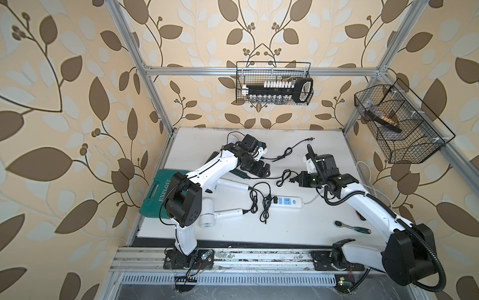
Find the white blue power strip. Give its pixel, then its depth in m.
(288, 202), 0.887 m
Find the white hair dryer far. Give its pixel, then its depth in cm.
(288, 151), 111.2 cm
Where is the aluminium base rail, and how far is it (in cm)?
(125, 259), 77.1 cm
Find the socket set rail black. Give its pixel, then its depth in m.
(299, 89), 0.852 m
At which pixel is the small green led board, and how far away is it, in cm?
(209, 253), 76.0 cm
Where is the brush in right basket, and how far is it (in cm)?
(392, 125), 76.7 cm
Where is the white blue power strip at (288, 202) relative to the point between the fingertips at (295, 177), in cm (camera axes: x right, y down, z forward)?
-2.7, 12.2, 2.9
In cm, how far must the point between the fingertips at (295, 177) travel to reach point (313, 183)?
14.0
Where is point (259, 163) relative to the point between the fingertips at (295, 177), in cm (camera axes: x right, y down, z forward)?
-17.5, -7.2, -7.8
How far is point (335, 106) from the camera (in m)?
1.12
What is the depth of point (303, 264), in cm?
74.1
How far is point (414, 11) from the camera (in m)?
0.73
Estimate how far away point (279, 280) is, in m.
0.71
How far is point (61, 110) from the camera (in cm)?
54.8
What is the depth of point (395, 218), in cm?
45.0
